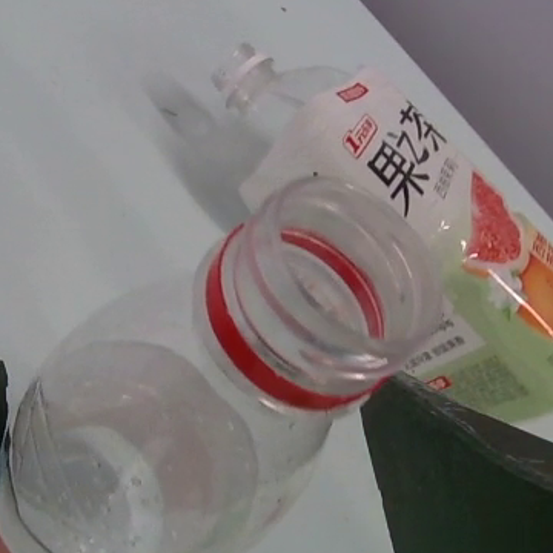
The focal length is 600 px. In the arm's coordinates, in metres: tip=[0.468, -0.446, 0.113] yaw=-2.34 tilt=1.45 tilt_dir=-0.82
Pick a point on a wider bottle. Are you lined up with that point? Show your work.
Wider bottle: pixel (128, 480)
Where the gripper would land if it went straight down: (182, 378)
Error right in the picture ≈ -0.019 m
Error up in the picture ≈ -0.032 m
Picture right, in the arm's axes = (cos(yaw), sin(yaw)) = (cos(-2.34), sin(-2.34)) = (-0.696, -0.718)
Picture up, in the arm's axes = (-sin(yaw), cos(yaw)) = (0.718, -0.696)
Move = error right * picture right + error up * picture up = -0.019 * (-0.696, -0.718) + (-0.032) * (0.718, -0.696) = (-0.010, 0.036) m
Target = tip + move = (0.468, -0.446) + (-0.010, 0.036) = (0.458, -0.410) m
Length of the move = sqrt((-0.010)^2 + 0.036^2) = 0.037 m
Lined up (within 0.02 m)? 0.037 >= 0.02, so no
